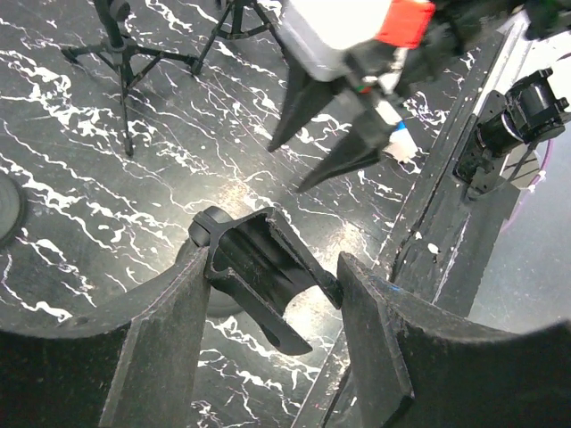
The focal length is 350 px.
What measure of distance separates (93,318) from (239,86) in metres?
0.499

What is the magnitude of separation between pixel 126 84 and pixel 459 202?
51.8 cm

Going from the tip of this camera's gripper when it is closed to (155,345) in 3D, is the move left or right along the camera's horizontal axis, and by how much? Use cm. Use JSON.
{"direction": "left", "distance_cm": 2.7}

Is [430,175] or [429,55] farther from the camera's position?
[430,175]

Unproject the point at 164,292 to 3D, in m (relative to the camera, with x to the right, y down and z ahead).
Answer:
(-0.031, 0.021, 0.095)

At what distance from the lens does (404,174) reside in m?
0.539

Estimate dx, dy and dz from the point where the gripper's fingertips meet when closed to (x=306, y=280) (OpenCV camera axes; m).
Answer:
(0.014, 0.011, 0.009)

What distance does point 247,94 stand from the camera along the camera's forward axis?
524 mm

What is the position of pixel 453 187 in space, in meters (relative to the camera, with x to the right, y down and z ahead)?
(0.277, -0.046, 0.552)

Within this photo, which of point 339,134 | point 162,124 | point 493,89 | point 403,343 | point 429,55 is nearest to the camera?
point 403,343

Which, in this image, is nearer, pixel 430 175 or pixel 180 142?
pixel 180 142

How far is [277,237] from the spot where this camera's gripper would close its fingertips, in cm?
1.3

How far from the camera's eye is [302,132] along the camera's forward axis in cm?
52.3

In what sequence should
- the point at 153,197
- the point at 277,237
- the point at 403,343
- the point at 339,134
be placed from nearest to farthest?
the point at 403,343 < the point at 277,237 < the point at 153,197 < the point at 339,134

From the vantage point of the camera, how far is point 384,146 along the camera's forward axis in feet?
0.780

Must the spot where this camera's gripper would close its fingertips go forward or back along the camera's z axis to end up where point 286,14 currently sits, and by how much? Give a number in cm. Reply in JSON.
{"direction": "forward", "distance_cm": 2.6}

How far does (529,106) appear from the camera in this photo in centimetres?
46.8

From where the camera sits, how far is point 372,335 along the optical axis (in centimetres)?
9.4

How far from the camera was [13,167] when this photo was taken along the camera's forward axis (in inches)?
17.01

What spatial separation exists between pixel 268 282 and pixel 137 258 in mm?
325

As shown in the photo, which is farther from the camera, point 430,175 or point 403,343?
point 430,175

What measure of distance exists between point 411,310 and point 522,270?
568 mm

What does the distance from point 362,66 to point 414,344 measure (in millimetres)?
141

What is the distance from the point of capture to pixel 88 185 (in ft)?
1.456

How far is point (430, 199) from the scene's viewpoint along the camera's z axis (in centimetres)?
54.0

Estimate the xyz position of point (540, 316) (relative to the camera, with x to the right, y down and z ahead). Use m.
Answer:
(0.392, 0.150, 0.517)

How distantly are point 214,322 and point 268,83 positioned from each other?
14.04 inches
